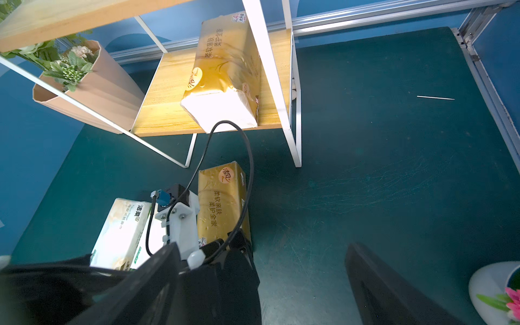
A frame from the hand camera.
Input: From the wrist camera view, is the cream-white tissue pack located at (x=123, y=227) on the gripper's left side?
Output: Yes
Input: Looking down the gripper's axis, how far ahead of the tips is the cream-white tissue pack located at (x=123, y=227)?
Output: It's 0.218 metres.
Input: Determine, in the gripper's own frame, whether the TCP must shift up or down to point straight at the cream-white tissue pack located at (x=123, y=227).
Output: The gripper should go down.
